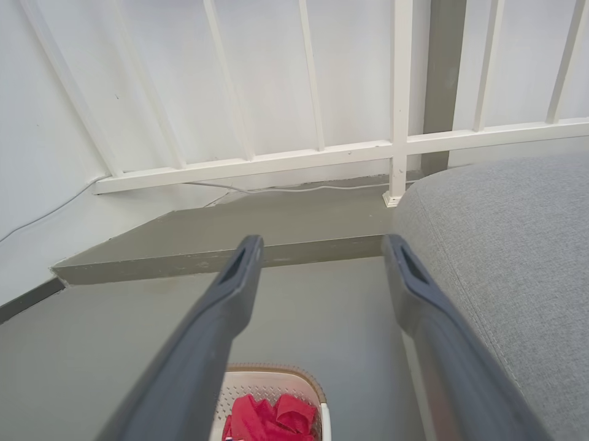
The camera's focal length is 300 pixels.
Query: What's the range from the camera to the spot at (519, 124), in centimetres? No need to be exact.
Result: approximately 73 centimetres
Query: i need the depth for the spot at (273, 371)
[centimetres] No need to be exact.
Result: approximately 44 centimetres
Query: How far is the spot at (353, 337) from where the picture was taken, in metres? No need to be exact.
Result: approximately 0.61 metres
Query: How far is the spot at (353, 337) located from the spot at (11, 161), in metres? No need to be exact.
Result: approximately 0.90 metres
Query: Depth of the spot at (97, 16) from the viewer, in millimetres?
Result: approximately 737 millimetres
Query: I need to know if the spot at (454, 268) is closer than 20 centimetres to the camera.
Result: no
